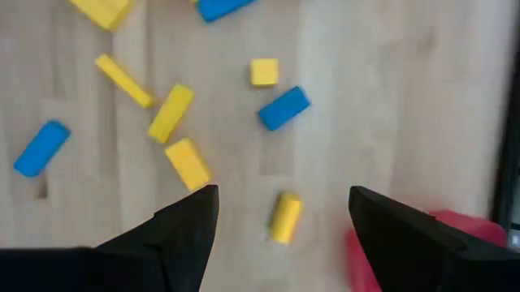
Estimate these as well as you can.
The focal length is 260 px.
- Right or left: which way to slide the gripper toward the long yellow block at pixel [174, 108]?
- left
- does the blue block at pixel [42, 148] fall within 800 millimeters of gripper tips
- yes
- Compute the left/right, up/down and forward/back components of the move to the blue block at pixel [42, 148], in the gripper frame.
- left by 28.6 centimeters / down by 6.1 centimeters / forward by 20.9 centimeters
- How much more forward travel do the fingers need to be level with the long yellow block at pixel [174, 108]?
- approx. 22.9 centimeters
